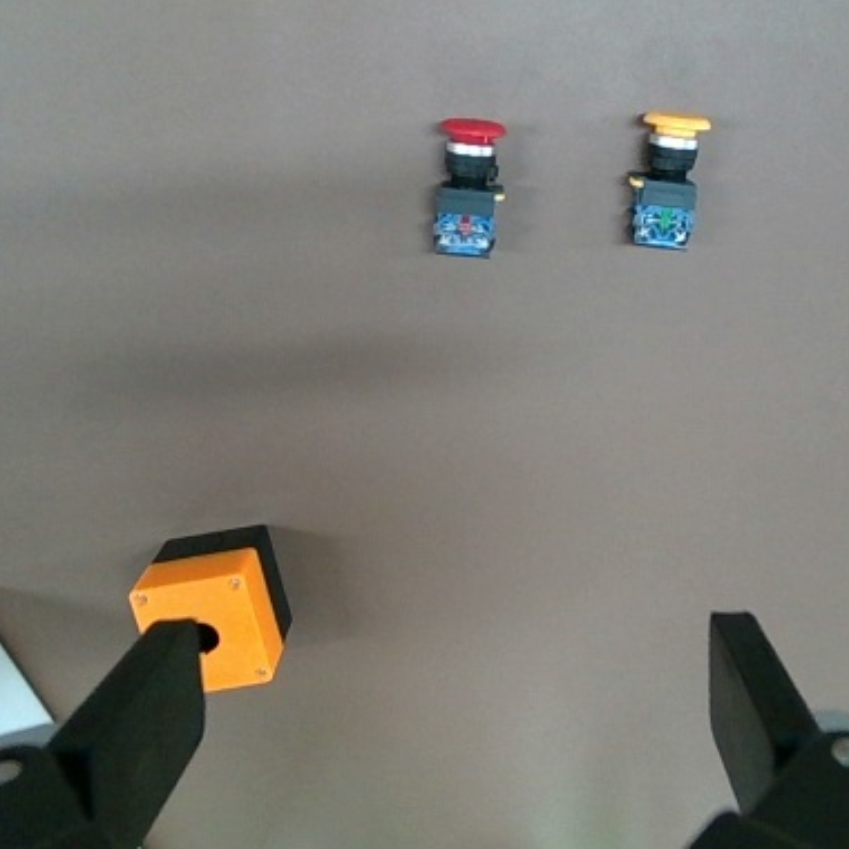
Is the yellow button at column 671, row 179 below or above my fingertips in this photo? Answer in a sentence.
In the photo, the yellow button at column 671, row 179 is above the fingertips.
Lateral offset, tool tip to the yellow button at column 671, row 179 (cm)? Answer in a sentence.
Seen from the wrist camera, the yellow button at column 671, row 179 is offset from the fingertips by 10.7 centimeters to the right.
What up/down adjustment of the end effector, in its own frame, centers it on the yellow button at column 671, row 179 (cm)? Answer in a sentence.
The up/down move of the end effector in its own frame that lines it up with the yellow button at column 671, row 179 is 9.9 centimeters up.
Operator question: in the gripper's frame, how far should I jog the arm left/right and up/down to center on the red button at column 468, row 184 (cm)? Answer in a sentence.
The in-plane displacement from the gripper axis to the red button at column 468, row 184 amounts to 1.1 centimeters to the left and 9.6 centimeters up.
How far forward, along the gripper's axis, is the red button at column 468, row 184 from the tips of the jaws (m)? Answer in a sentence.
Measured along the approach axis, the fingertips are short of the red button at column 468, row 184 by 0.348 meters.
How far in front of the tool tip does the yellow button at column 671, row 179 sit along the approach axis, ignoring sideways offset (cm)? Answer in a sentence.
Along where the gripper points, the separation between its tips and the yellow button at column 671, row 179 is 35.2 centimeters.
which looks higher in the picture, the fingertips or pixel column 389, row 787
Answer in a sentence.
In the picture, the fingertips appear higher than pixel column 389, row 787.
